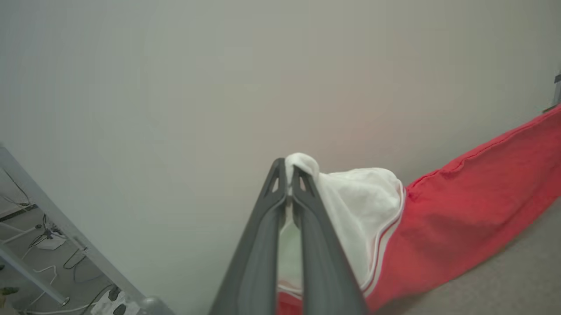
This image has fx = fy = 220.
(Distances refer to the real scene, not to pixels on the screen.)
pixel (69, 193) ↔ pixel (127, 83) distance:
21.8 centimetres
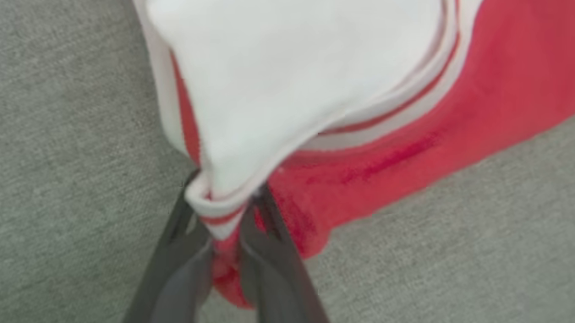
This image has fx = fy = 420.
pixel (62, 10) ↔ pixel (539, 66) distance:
14.0 centimetres
